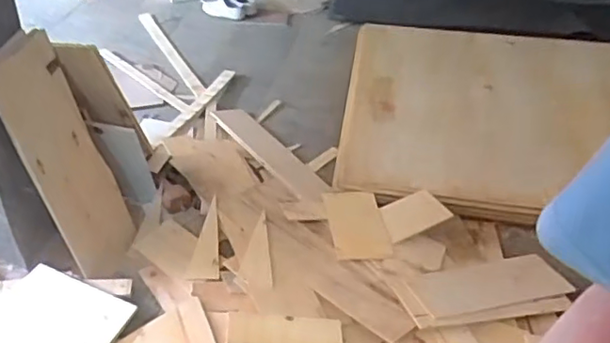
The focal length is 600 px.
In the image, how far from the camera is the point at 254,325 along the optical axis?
1573 mm

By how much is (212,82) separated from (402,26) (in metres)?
0.927

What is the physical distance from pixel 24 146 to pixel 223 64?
1285mm

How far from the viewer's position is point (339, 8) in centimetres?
289.0

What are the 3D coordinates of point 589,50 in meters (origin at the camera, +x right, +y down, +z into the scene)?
(1.140, -0.486, 2.628)

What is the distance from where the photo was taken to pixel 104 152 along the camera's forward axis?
1767 mm

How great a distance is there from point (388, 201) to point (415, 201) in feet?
0.275

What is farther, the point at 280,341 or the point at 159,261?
the point at 159,261

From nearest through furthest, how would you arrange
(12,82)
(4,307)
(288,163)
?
(12,82) < (4,307) < (288,163)

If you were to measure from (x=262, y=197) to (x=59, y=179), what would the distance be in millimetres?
641

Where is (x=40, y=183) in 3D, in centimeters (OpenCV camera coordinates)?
(-70.9, 3.1, 155.8)

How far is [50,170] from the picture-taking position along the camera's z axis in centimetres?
155.4

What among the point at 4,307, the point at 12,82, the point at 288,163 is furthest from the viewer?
the point at 288,163

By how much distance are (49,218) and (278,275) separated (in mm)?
661

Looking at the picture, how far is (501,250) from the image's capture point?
73.12 inches

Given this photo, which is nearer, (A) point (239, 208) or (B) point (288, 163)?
(A) point (239, 208)

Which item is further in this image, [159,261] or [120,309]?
[159,261]

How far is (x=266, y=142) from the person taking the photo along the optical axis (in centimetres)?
227.1

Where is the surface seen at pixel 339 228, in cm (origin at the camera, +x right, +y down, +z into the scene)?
(10.3, 17.6, 186.0)

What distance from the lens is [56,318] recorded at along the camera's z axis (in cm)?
155.0

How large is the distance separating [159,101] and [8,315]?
3.974 ft

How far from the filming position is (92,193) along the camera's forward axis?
1.674 metres

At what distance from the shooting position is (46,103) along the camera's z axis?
60.29 inches
